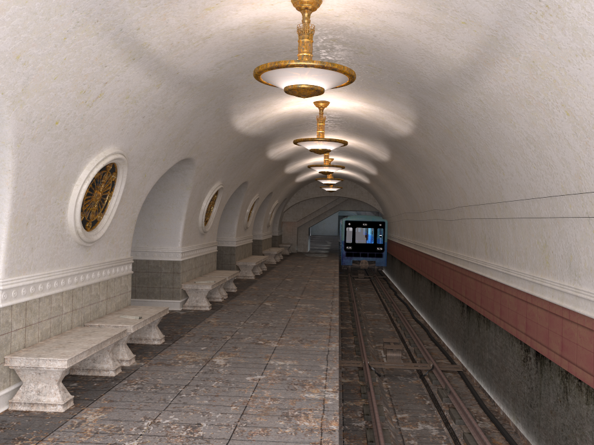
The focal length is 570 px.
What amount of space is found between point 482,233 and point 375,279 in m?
17.8

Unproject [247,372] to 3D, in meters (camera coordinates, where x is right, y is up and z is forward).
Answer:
(-0.59, -1.80, 6.88)

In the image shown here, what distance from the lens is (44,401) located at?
5402 mm

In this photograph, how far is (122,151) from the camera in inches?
280

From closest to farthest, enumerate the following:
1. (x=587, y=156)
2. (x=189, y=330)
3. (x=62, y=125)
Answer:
(x=587, y=156)
(x=62, y=125)
(x=189, y=330)

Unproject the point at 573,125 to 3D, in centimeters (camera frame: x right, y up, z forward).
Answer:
(243, 85, 497)

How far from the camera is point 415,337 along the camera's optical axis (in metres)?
13.5

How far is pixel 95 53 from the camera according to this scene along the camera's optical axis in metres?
5.06

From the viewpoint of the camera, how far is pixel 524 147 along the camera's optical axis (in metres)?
6.32

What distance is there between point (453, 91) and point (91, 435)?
539 centimetres

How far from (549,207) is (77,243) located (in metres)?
5.43

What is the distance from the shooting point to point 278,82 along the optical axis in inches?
217

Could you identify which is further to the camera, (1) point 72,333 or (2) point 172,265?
(2) point 172,265

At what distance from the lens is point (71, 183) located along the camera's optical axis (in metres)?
6.26

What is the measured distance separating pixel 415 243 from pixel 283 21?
13.0 metres

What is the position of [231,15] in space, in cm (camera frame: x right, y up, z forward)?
(-65, 208, 572)

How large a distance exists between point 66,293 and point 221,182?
6.77 metres

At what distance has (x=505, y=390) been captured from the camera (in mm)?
8643

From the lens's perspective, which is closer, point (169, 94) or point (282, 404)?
point (282, 404)

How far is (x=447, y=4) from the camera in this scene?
16.1ft

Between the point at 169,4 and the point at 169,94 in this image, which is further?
the point at 169,94

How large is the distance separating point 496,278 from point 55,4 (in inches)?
284

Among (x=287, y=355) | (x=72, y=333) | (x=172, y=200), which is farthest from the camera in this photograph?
(x=172, y=200)
